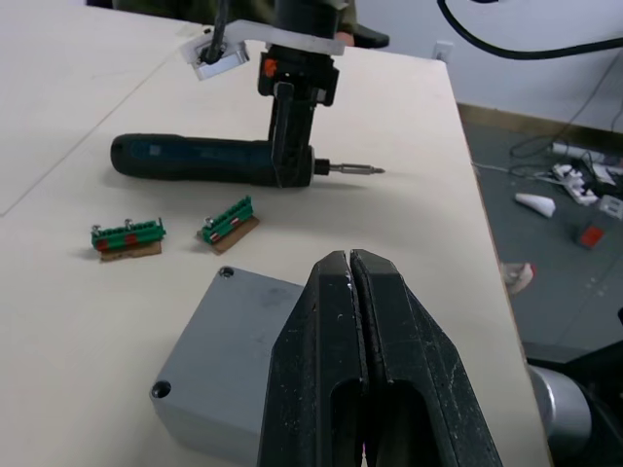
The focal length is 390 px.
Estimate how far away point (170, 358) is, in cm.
16.8
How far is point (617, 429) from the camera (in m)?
0.32
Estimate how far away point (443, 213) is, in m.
0.35
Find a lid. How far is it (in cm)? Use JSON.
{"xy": [228, 331], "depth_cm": 18.1}
